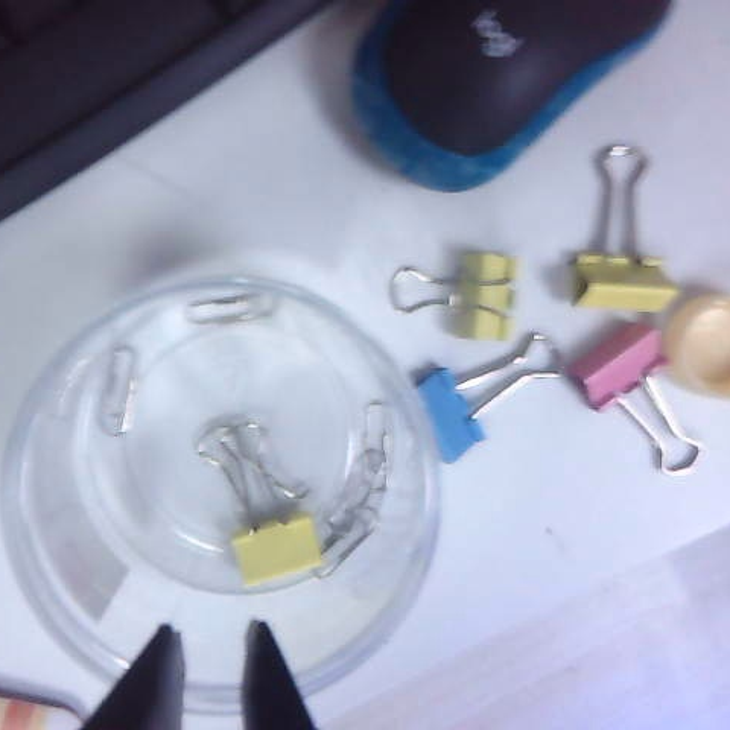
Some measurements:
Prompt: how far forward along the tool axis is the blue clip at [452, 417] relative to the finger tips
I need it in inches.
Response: 4.3 in.

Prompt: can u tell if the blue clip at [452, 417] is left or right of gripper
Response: Right.

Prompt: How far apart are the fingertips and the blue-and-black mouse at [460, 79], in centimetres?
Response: 14.4 cm.

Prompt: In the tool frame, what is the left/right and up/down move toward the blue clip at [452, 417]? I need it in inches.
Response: 2.3 in right, 1.3 in down.

